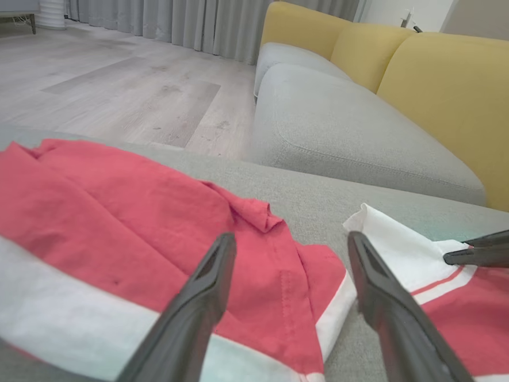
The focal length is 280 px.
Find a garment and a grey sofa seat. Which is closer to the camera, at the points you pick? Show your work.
Garment: at (73, 229), depth ≈ 12.6 cm
Grey sofa seat: at (332, 133), depth ≈ 61.3 cm
Compare the depths: 12.6 < 61.3
Closer to the camera: garment
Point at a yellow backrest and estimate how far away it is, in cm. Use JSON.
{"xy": [477, 87], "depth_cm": 82.8}
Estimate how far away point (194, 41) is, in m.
3.036
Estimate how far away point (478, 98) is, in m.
0.818
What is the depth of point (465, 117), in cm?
85.4
